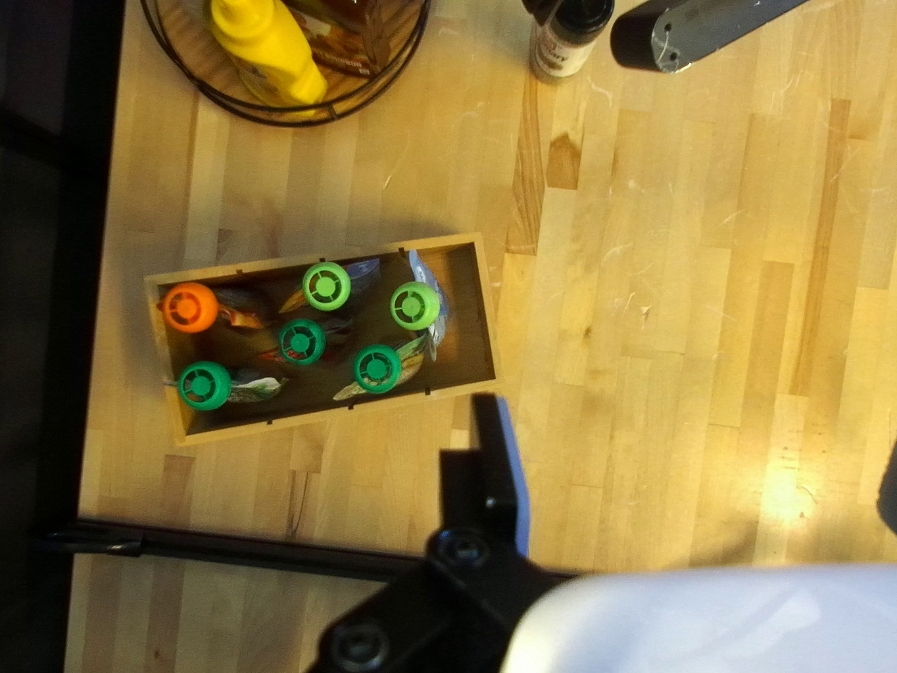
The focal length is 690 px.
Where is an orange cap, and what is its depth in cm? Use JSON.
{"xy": [191, 306], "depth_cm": 44.6}
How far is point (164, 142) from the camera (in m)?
0.611
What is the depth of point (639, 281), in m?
0.611
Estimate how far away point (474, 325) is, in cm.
60.6
